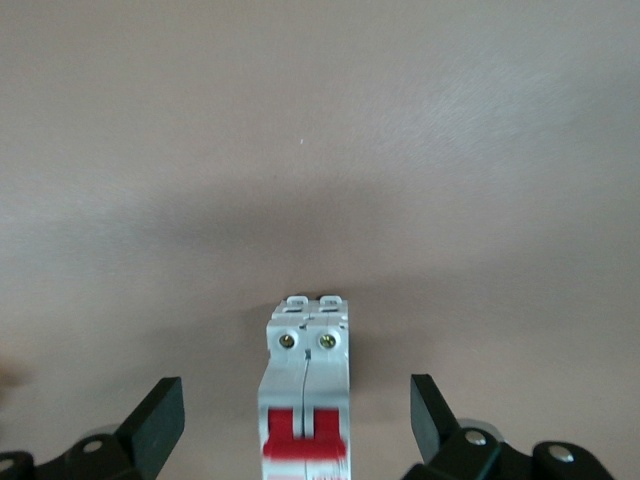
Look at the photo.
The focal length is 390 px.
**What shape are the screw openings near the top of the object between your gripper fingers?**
They are round.

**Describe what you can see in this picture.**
A white circuit breaker with a red switch sits on a plain beige-grey surface between the two black fingers of your gripper.

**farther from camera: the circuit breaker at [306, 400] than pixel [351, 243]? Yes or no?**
No

